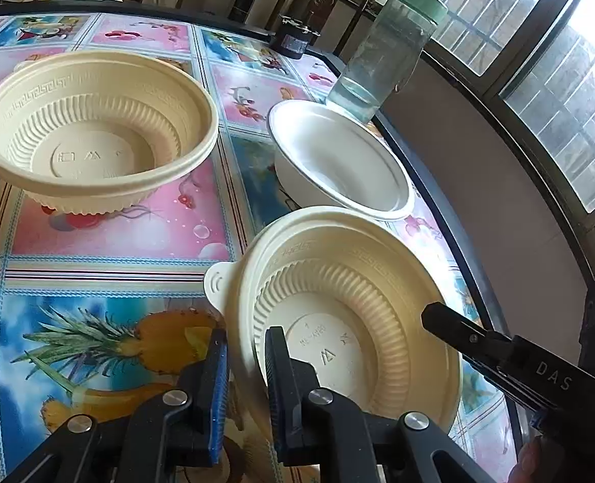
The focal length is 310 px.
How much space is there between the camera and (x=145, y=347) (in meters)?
0.126

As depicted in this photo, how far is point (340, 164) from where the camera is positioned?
0.279 meters

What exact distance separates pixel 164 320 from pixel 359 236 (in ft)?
0.380

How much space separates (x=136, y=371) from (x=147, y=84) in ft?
0.606

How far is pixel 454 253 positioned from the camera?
323mm

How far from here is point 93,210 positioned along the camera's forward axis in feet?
0.436

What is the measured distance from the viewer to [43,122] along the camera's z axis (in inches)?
5.81

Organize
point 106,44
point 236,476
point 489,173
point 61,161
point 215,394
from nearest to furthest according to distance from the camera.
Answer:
point 215,394 → point 236,476 → point 61,161 → point 106,44 → point 489,173

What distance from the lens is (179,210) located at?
0.585 feet

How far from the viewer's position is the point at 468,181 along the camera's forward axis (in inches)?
38.12

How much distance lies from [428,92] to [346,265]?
1163mm

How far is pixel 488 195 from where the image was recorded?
0.907 m

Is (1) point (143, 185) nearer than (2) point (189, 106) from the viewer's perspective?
Yes

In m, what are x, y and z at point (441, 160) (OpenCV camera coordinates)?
(0.541, -0.297, 1.049)

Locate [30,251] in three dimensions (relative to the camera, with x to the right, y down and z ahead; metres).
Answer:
(-0.133, 0.004, 0.116)

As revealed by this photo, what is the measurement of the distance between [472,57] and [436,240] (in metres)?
1.277

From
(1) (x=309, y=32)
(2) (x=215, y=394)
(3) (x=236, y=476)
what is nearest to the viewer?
(2) (x=215, y=394)

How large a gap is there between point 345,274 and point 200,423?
0.137m

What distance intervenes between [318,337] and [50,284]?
148 mm

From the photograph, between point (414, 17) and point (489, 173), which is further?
point (489, 173)

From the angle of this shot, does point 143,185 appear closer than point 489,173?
Yes

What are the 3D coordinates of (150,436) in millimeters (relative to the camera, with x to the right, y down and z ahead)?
(-32, 46, 57)

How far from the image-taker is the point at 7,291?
0.327 feet
